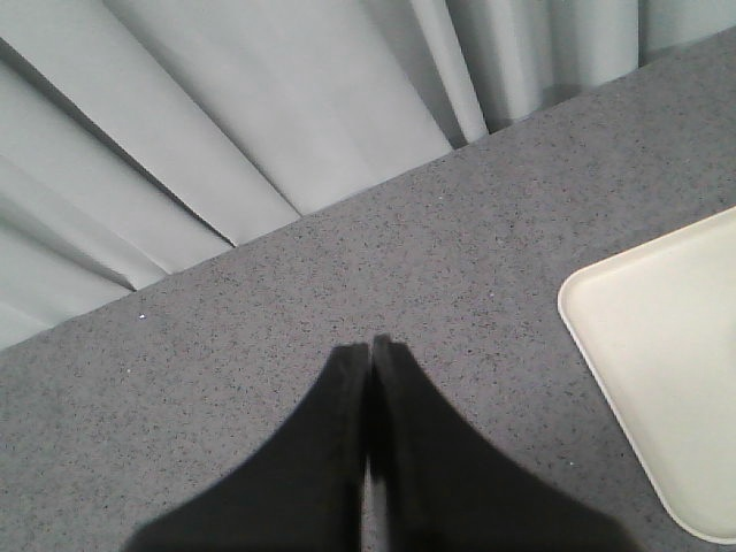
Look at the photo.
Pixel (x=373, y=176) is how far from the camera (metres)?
roughly 0.639 m
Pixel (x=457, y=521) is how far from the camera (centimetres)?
roughly 6.1 cm
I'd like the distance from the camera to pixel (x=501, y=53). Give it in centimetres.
roughly 57.4 cm
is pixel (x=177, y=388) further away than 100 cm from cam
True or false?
false
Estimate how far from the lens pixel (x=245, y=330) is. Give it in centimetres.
roughly 59.8 cm
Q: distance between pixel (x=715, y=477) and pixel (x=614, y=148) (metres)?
roughly 0.307 m
